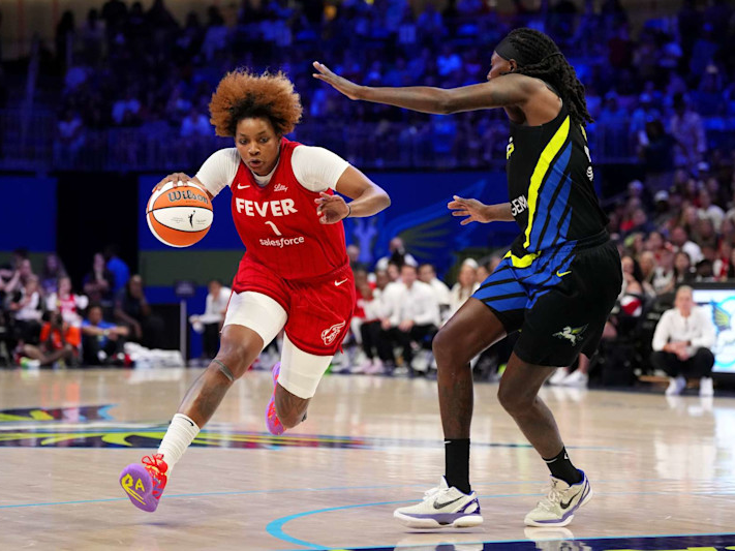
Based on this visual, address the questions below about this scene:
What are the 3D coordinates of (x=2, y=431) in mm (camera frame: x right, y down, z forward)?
(-2832, 1211, 9192)

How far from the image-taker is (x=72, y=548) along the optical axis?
4.58 m

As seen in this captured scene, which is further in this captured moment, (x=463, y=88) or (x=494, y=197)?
(x=494, y=197)

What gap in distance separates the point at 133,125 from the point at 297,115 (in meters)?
18.8

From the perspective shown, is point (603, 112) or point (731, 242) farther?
point (603, 112)

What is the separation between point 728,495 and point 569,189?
7.12 feet

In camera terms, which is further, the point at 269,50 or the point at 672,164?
the point at 269,50

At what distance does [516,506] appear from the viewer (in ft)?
19.3

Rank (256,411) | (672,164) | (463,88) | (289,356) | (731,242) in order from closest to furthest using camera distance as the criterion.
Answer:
1. (463,88)
2. (289,356)
3. (256,411)
4. (731,242)
5. (672,164)

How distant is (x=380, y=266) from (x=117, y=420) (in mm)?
10155

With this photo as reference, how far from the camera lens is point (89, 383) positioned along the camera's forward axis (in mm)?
15605

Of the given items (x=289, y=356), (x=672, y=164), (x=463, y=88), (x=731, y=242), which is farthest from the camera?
(x=672, y=164)

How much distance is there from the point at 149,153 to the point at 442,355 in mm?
19108

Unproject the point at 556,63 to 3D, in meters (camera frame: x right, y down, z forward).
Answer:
(0.83, -0.93, 5.22)

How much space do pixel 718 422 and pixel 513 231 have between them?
461 inches

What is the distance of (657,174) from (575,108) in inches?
635

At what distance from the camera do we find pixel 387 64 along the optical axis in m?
24.2

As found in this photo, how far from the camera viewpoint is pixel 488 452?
8.20 meters

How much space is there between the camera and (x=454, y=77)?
23.0m

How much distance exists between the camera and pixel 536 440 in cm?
540

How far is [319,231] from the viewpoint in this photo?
244 inches

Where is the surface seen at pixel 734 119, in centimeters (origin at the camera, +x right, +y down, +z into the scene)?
(636, -271, 2056)

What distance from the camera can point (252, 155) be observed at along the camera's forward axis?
593 centimetres
